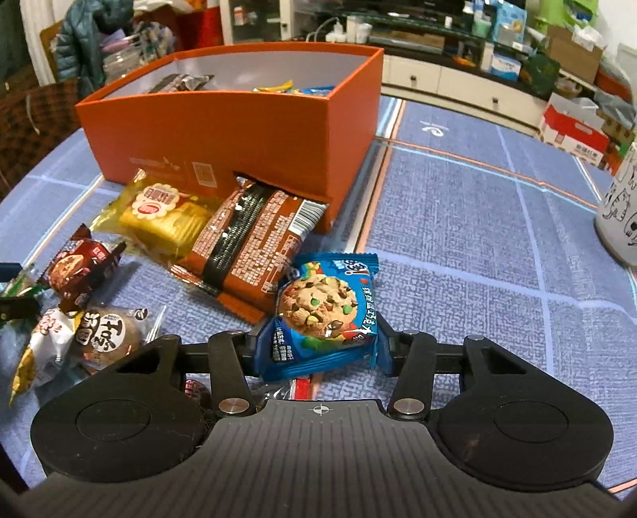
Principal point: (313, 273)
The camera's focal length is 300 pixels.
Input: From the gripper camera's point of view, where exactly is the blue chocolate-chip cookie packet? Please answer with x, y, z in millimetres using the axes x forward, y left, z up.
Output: 128, -1, -27
